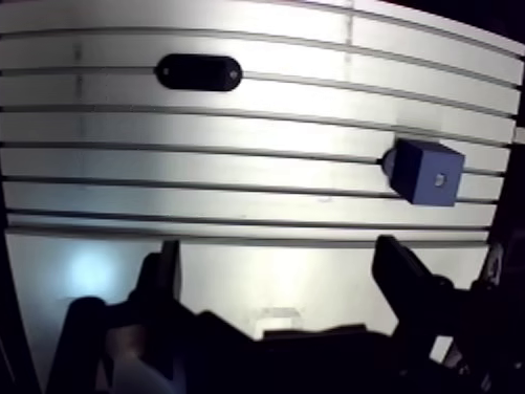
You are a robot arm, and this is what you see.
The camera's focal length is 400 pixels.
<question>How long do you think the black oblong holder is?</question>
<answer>10.8 centimetres.</answer>
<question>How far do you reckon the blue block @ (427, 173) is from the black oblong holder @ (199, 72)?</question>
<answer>31.7 centimetres.</answer>
